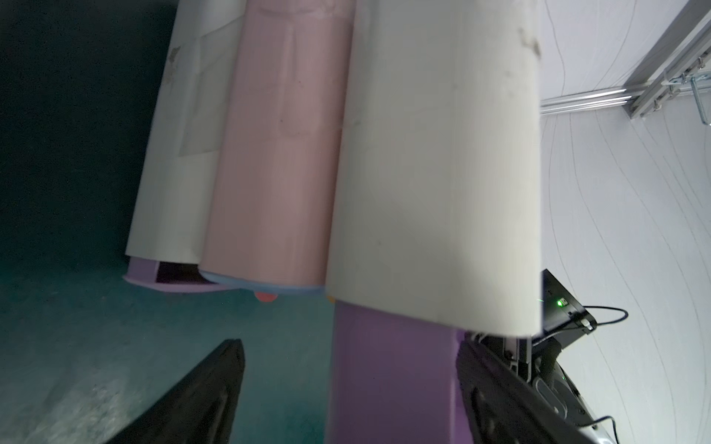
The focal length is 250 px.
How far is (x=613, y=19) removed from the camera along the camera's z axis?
0.448 metres

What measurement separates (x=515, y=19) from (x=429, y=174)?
0.051 meters

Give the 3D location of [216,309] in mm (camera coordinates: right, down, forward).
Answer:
(-118, 76, 217)

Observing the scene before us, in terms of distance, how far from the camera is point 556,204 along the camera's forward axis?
641mm

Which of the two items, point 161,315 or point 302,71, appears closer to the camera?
point 302,71

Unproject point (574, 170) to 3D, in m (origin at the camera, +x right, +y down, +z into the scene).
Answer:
(0.568, -0.111, 0.635)

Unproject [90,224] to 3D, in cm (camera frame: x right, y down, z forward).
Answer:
(-15.5, 0.4, 14.7)

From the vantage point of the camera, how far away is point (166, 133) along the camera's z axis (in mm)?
133

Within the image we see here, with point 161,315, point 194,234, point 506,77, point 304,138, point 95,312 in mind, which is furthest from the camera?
point 161,315

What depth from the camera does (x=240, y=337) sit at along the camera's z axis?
0.783 feet

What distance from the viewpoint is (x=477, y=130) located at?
0.071 metres

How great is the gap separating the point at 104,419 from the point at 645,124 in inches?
39.76

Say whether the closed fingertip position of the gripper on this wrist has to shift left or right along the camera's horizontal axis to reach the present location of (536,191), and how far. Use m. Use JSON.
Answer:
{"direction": "right", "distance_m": 0.054}

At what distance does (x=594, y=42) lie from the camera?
49.4 cm

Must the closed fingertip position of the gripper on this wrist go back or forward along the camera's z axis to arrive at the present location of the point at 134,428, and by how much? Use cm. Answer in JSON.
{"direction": "back", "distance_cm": 3.7}

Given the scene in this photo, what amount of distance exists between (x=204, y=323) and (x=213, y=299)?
1.8 cm

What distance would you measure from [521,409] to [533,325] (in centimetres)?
2.0

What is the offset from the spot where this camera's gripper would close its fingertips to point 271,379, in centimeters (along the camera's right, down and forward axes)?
(-8.8, 11.6, 17.7)

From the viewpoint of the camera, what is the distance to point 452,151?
0.236ft

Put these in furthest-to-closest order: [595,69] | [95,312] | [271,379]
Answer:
[595,69]
[271,379]
[95,312]

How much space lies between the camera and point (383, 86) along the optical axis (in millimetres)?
84

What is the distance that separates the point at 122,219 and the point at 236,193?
118mm

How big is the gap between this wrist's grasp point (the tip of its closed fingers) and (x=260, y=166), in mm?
78

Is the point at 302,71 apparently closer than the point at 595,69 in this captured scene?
Yes

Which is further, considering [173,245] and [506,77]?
[173,245]

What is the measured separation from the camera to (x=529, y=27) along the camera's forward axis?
3.04 inches

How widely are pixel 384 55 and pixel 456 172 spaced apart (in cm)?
4.6
